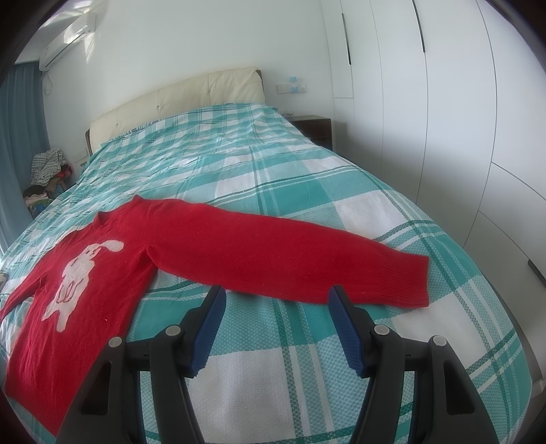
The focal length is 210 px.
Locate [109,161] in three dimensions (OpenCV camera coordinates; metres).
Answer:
(-1.216, -0.543, 1.108)

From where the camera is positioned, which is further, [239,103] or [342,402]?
[239,103]

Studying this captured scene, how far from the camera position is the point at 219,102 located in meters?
1.304

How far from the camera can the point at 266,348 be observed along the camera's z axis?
14.8cm

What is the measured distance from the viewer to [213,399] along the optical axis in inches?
4.47

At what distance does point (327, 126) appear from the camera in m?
1.399

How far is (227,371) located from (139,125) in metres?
1.788

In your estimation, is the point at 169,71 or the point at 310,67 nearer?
the point at 169,71

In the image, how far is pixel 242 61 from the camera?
4.171ft

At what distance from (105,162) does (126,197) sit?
117.7 cm

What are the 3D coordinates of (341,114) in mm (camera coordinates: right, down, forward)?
(564, -1038, 1535)

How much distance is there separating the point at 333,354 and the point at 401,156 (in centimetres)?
119.7

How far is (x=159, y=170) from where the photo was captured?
67.5cm

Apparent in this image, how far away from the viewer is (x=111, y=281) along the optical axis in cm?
22.4

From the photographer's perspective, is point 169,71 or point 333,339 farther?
point 169,71

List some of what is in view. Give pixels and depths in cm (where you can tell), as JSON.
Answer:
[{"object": "sweater", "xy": [85, 274]}, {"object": "cream headboard", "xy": [178, 96], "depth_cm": 122.1}]

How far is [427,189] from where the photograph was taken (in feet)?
2.728

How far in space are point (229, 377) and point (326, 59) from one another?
211.3cm
